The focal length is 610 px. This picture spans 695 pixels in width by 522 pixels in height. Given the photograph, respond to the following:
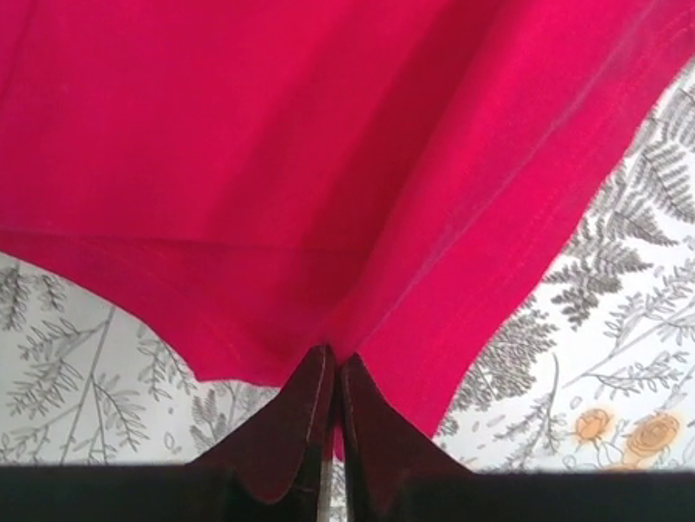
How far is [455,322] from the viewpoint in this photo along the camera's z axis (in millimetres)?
232

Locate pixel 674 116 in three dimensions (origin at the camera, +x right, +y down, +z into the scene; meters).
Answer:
(0.116, -0.051, 0.218)

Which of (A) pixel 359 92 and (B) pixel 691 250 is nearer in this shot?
(A) pixel 359 92

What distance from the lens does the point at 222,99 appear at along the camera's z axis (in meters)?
0.179

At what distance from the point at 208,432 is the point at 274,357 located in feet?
0.189

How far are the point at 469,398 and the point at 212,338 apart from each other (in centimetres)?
11.9

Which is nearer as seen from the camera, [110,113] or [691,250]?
[110,113]

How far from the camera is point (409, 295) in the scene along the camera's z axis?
8.52 inches

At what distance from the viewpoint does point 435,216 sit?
186 millimetres

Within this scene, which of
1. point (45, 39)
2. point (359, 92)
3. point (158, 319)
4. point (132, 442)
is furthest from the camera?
point (132, 442)

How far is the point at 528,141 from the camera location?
19.9cm

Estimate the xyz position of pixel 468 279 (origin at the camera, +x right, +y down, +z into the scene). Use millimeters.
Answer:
(44, 7, 224)

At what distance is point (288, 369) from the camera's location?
0.712 feet

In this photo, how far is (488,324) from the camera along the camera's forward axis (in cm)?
24.0

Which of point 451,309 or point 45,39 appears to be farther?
point 451,309

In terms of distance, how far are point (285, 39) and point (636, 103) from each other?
0.121 m

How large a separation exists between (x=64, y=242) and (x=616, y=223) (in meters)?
0.199

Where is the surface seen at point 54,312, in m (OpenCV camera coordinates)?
(-0.101, 0.018, 0.208)

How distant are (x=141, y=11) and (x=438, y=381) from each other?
0.168 meters

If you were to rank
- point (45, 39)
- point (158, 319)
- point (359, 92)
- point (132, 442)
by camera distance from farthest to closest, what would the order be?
point (132, 442) → point (158, 319) → point (359, 92) → point (45, 39)

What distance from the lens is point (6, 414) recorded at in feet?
0.733

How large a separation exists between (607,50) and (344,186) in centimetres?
9.1

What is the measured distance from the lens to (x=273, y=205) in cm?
19.7
